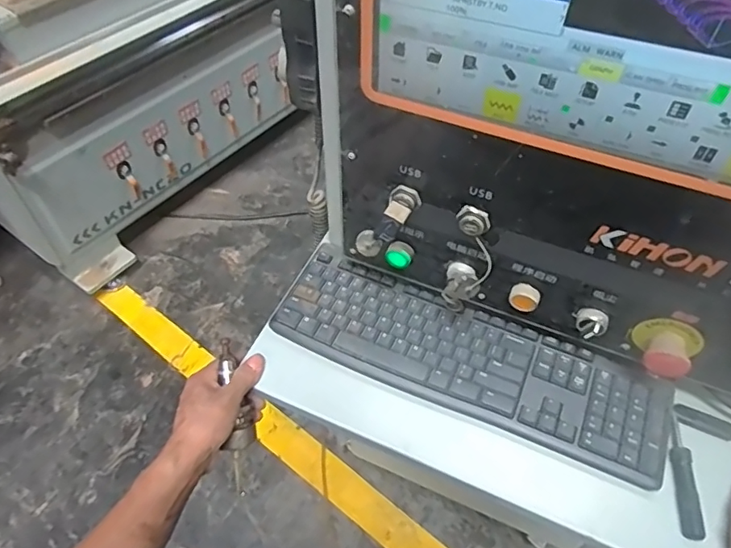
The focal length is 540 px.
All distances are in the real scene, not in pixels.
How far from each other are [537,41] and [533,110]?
5.5 cm

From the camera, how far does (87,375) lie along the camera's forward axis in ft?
5.829

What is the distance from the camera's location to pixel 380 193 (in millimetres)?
551

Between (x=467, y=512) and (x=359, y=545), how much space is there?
306mm

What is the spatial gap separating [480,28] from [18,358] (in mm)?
1984

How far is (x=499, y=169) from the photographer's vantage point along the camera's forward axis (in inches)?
18.37

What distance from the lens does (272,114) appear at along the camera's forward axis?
2.324 m

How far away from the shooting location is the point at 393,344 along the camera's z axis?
610 millimetres

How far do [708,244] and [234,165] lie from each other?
2.212 meters

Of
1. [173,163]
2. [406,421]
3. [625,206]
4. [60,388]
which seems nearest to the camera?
[625,206]

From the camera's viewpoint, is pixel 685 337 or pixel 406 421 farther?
pixel 406 421

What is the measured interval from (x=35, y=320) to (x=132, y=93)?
2.917 ft

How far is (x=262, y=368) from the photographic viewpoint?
60.9 centimetres

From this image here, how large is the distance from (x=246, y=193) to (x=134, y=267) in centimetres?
61.0

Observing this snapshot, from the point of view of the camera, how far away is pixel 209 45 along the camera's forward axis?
187.2cm

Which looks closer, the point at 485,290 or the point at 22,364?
the point at 485,290

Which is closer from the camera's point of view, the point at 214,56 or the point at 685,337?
the point at 685,337

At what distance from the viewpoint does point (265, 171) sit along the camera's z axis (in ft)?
8.024

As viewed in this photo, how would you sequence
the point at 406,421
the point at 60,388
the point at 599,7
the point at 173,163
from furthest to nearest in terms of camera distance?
the point at 173,163, the point at 60,388, the point at 406,421, the point at 599,7

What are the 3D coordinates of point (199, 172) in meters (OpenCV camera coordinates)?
(-0.669, -0.407, 2.160)

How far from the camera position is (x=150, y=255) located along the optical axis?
2090 mm

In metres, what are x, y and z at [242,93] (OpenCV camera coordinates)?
(-0.477, -0.705, 2.090)

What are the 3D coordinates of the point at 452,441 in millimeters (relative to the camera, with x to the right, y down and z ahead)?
(97, 187, 598)
